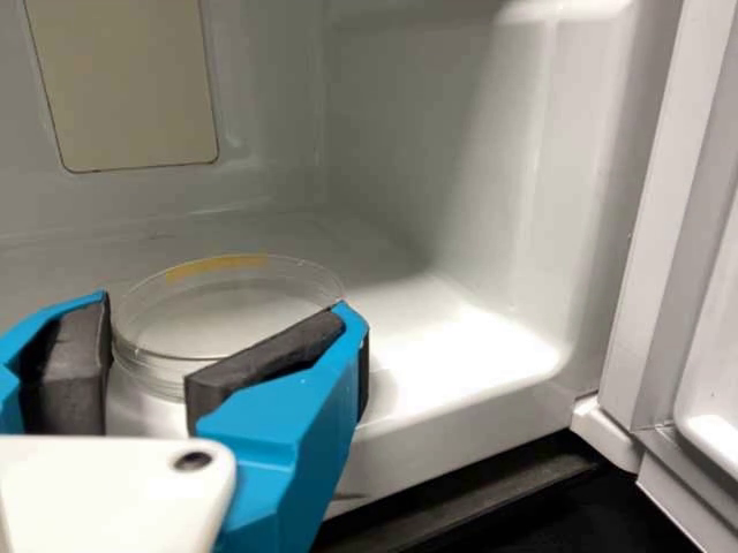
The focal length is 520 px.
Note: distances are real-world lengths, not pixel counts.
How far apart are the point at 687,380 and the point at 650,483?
0.05 metres

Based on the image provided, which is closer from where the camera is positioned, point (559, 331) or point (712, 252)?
point (712, 252)

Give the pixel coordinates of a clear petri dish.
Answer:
(231, 288)

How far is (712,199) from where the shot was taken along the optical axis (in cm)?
14.9

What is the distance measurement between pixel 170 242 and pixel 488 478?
26.8 cm

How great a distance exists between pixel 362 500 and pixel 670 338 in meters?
0.12

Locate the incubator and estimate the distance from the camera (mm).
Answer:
(461, 346), 234 mm

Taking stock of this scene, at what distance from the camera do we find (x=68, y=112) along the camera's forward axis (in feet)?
1.17

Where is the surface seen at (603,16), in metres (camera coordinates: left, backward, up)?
(-0.077, -0.168, 0.082)

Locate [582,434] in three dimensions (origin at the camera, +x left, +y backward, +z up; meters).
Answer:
(-0.095, -0.228, -0.071)

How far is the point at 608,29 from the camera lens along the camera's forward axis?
0.546 feet

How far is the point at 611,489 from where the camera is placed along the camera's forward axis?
0.768 feet

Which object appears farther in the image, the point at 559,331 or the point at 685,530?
the point at 559,331

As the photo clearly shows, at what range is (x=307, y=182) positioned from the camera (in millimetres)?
447

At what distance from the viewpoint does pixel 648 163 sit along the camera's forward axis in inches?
6.90

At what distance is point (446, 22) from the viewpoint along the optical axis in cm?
25.3

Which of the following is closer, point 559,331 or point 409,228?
point 559,331

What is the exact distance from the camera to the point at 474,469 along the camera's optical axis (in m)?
0.22

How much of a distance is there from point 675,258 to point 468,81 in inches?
4.95
